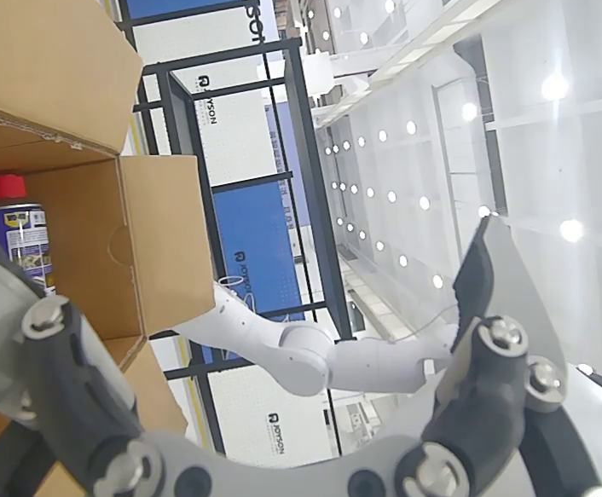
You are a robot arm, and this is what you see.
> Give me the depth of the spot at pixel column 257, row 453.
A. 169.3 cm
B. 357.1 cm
B
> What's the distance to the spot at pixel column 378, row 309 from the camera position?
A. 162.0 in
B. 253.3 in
B
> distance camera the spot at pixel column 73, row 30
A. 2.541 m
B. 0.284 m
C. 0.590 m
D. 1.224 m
B
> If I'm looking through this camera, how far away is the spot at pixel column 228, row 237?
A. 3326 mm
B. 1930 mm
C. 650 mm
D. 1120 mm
A
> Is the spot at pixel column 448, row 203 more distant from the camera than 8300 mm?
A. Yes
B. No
B
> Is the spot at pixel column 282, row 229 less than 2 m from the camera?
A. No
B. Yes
A
